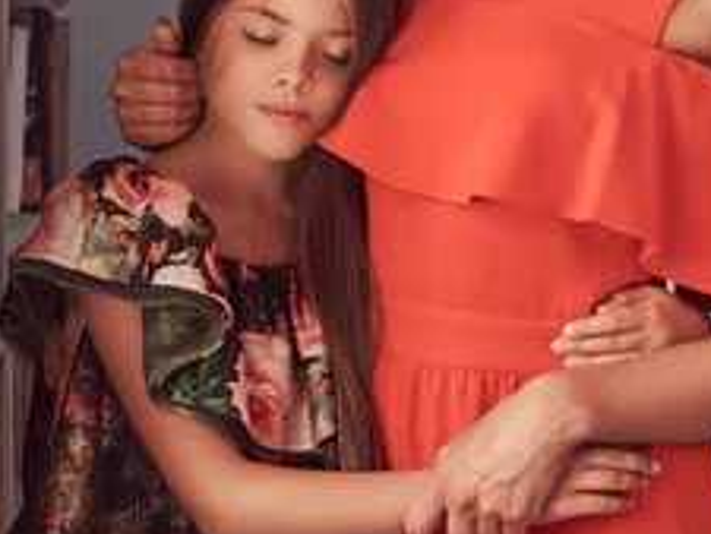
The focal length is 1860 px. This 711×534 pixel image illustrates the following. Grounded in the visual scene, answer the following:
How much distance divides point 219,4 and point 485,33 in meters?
0.22

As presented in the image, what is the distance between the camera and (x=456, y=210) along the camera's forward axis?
57.5 inches

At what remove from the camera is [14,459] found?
226 centimetres

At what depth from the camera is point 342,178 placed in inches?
60.2

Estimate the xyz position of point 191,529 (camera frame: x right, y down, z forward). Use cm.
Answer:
(-13, 21, 150)

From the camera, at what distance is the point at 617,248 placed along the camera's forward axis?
1485mm

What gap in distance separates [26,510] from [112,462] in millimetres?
80

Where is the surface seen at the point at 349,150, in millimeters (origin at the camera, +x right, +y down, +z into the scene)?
(-5, -92, 1460)

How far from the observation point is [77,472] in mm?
1496

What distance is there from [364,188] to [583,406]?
0.27 metres

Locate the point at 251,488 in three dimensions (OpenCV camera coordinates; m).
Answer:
(-0.08, 0.17, 1.42)

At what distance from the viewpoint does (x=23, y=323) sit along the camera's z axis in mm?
1517

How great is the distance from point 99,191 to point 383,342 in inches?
10.2

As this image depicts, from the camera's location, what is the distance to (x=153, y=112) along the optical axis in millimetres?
1517

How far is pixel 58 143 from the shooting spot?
233 cm

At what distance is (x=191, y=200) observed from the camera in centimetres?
148

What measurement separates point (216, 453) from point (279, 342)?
0.11m

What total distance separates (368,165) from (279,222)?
119 mm
